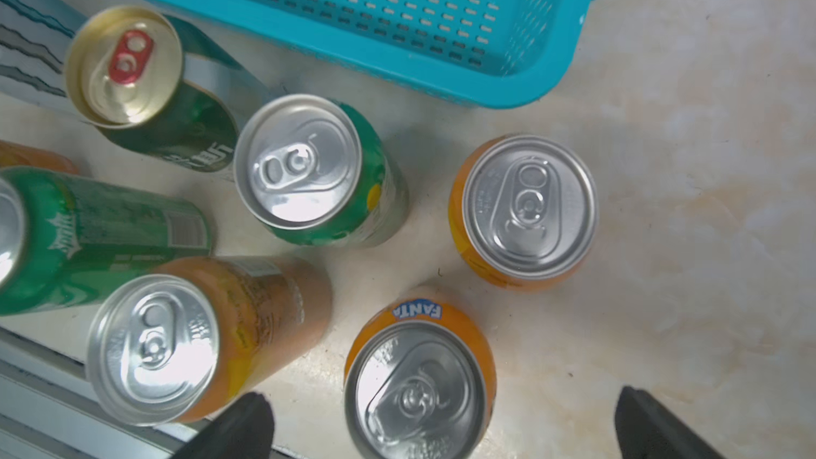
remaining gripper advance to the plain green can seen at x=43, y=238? 6.9 centimetres.
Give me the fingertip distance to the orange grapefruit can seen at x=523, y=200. 7.3 centimetres.
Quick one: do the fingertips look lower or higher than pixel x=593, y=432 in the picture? Higher.
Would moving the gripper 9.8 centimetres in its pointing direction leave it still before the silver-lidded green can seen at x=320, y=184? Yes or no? No.
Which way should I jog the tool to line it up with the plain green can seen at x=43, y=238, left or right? Left.
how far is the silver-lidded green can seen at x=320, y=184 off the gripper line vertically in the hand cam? 2.1 centimetres up.
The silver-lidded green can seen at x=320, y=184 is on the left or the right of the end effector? Left.
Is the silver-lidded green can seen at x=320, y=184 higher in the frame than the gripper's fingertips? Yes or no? Yes.
